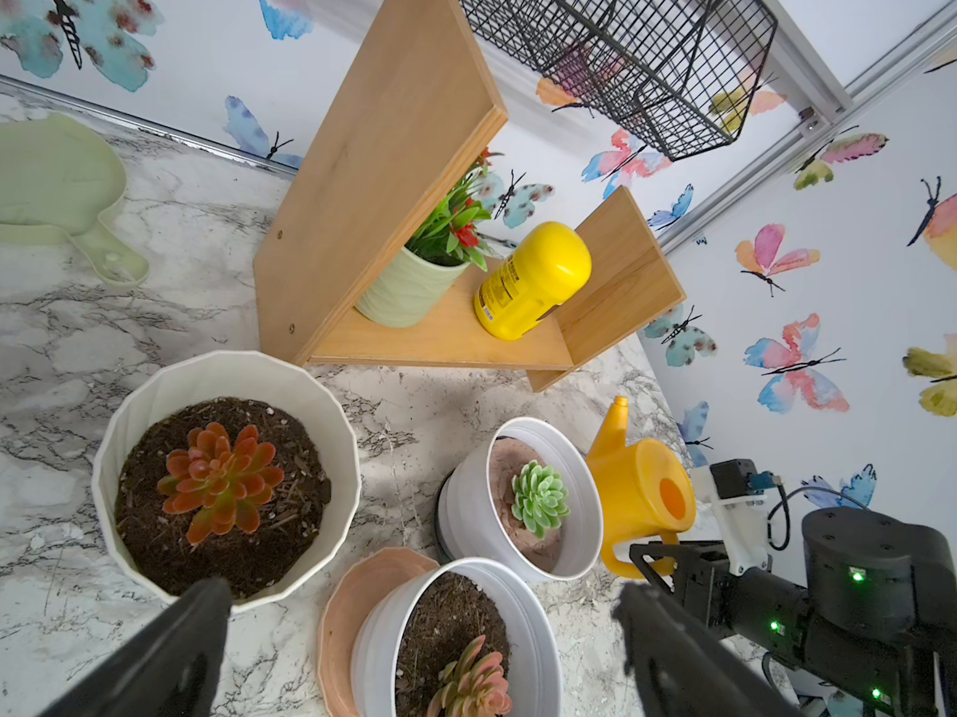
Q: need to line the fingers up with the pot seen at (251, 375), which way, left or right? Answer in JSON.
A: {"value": "left"}
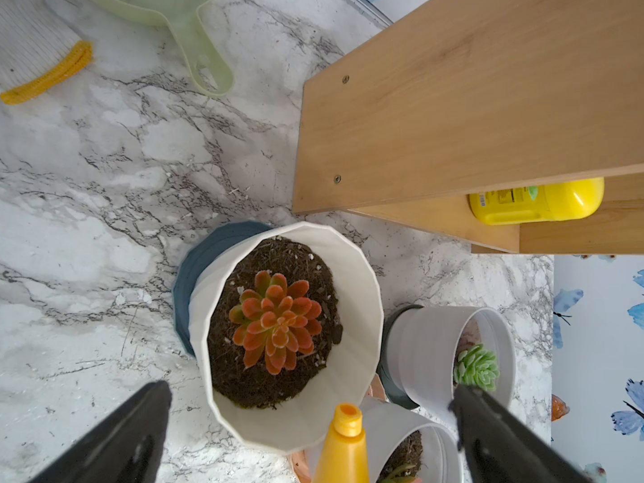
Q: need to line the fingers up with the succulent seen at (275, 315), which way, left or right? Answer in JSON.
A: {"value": "left"}
